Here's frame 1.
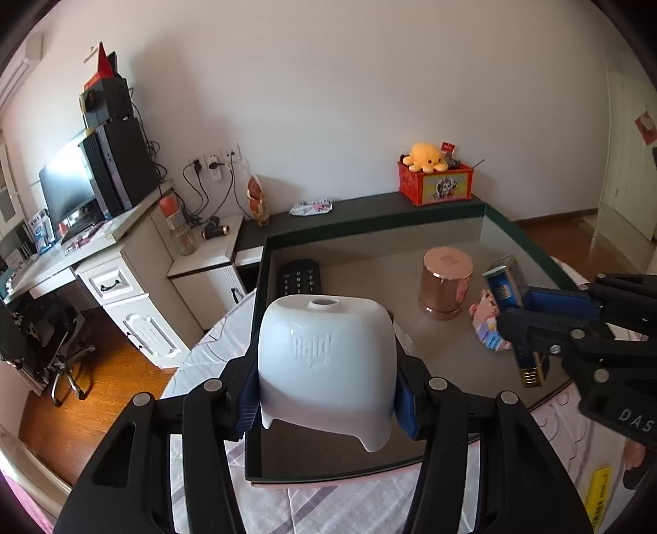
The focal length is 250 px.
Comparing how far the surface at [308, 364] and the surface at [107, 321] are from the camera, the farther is the surface at [107, 321].
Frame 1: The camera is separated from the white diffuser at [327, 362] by 7.2 cm.
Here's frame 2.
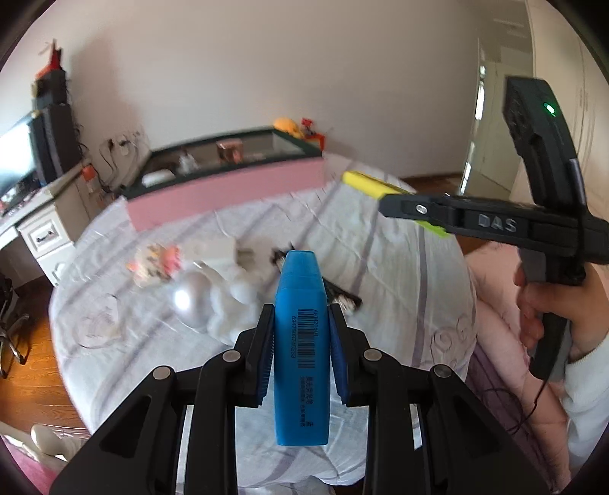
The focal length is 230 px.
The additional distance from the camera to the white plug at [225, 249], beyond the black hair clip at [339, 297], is 2.8 cm.
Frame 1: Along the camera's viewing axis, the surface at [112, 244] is 60.6 cm out.
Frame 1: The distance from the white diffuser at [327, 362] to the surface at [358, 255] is 23.0 cm.
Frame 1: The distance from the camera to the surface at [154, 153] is 92.2 cm.
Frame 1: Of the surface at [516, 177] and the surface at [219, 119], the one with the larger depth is the surface at [516, 177].
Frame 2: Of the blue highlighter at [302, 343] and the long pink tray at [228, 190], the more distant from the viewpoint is the long pink tray.
